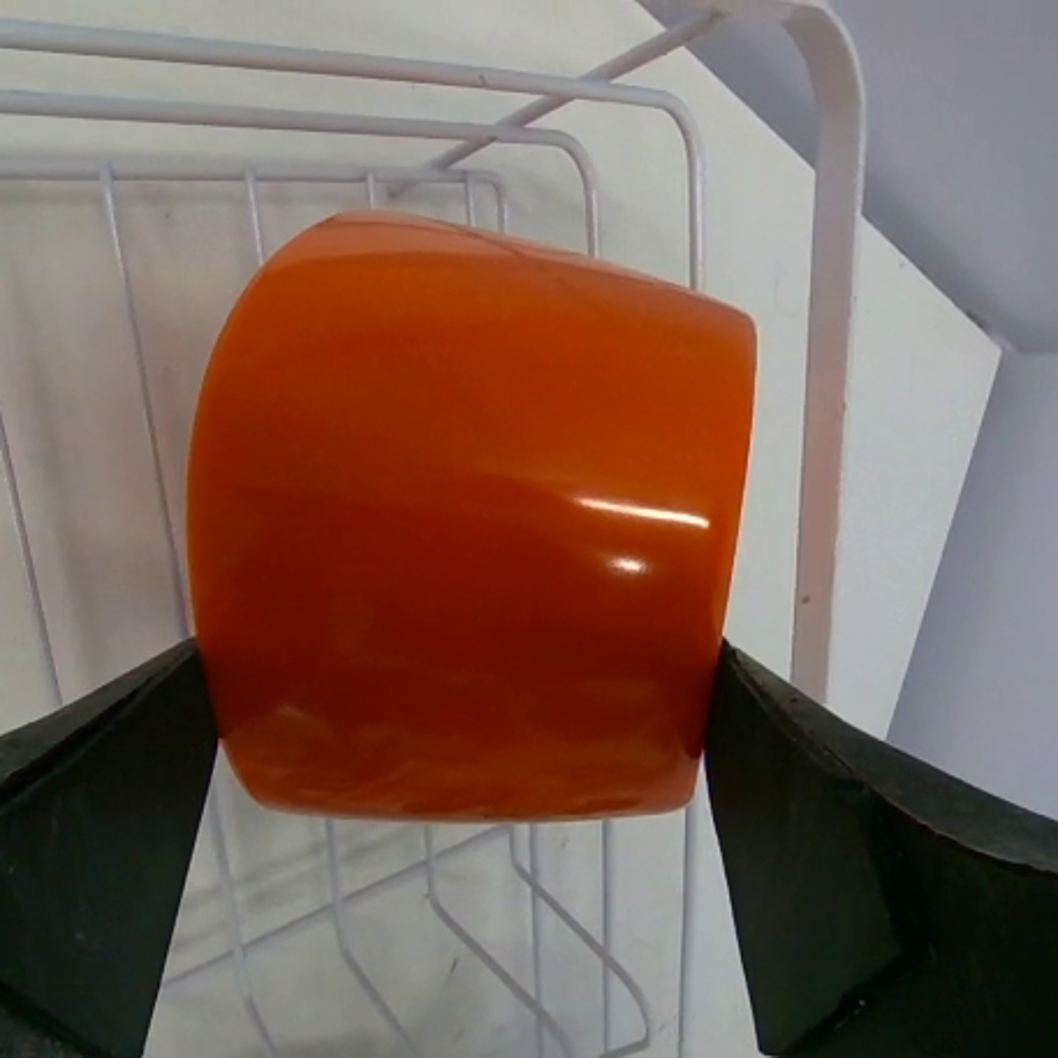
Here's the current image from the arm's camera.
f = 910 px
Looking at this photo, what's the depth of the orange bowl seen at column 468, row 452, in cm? About 12.6 cm.
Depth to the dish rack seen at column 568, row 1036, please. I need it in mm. About 367 mm.
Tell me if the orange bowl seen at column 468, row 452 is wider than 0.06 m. Yep.
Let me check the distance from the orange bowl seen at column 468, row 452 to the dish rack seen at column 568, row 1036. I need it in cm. About 32.2 cm.
